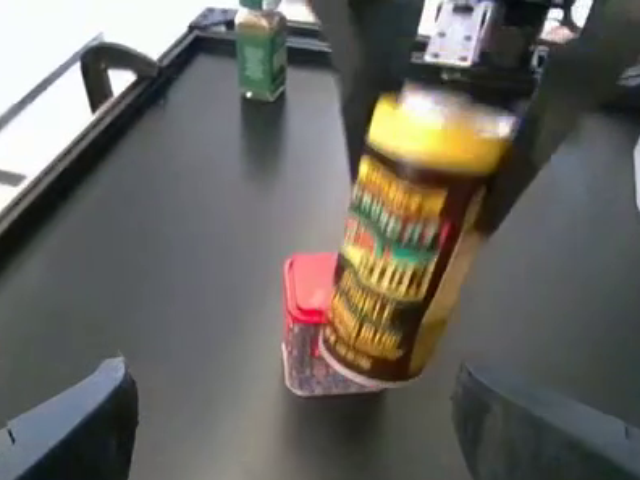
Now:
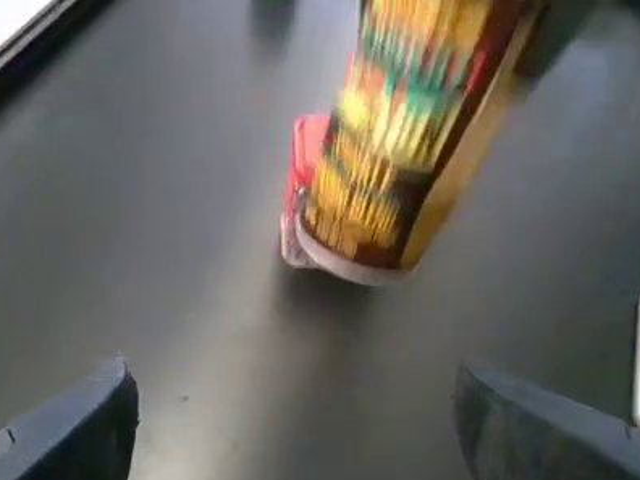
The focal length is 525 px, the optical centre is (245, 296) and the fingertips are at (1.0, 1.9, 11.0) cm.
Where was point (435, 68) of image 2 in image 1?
[411, 234]
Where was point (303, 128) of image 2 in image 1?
[292, 269]
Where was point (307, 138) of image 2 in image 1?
[299, 279]
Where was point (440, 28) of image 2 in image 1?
[411, 204]
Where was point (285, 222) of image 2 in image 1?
[287, 354]
